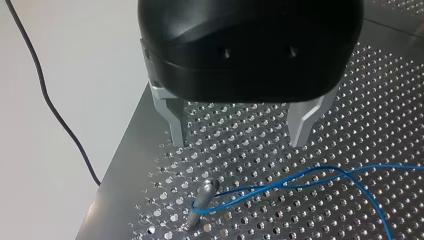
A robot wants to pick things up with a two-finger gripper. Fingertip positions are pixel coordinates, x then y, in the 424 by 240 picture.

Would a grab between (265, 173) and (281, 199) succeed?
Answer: Yes

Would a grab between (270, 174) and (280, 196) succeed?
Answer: Yes

